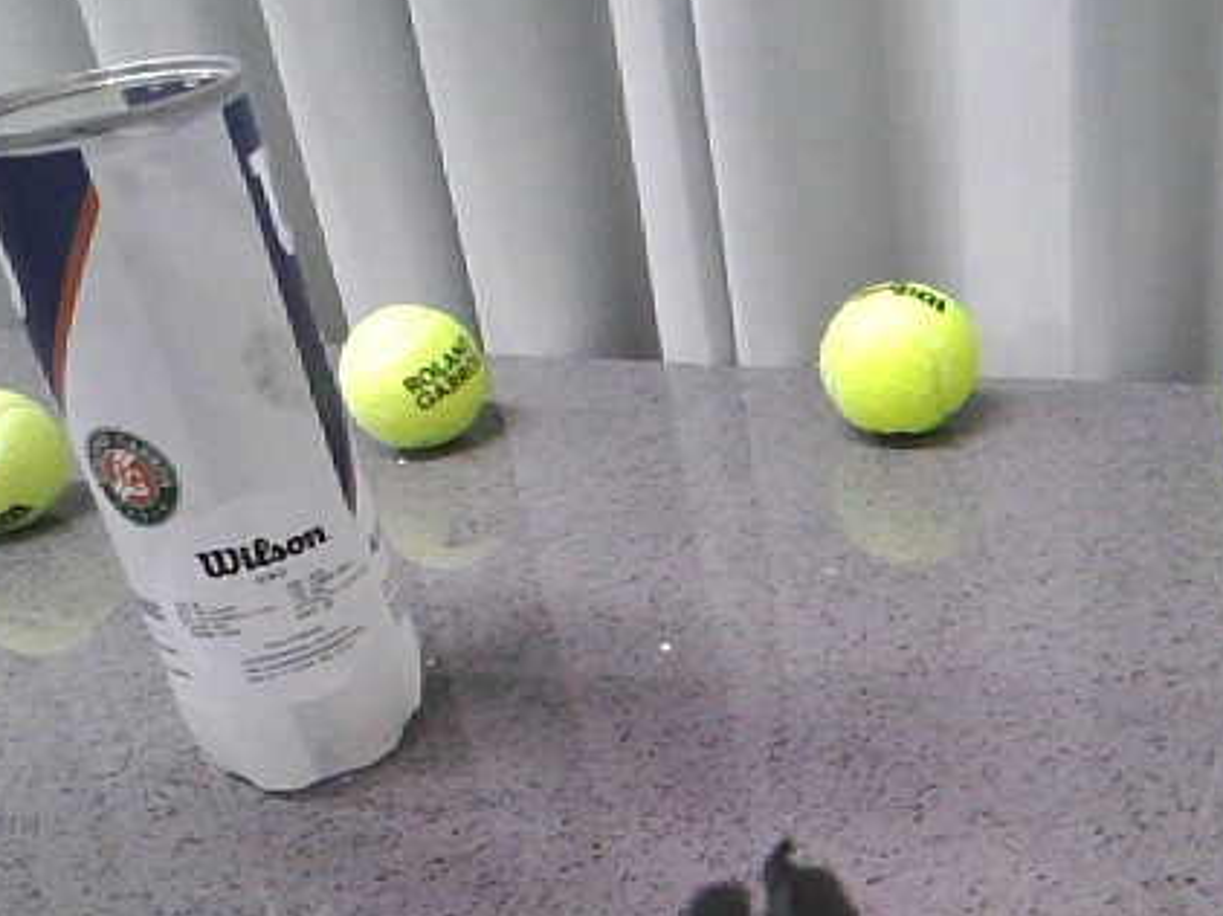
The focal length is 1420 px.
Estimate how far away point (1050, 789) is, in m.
0.406
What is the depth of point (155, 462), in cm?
37.9
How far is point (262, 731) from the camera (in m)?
0.427
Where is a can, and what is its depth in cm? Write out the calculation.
Location: (123, 189)
Edge pixels: (81, 463), (336, 384)
Apparent size = sqrt((336 - 81)**2 + (463 - 384)**2) = 267 px
Real size ~ 6.9 cm
Distance = focal length * real size / apparent size = 1420 * 6.9 / 267 = 36.7 cm
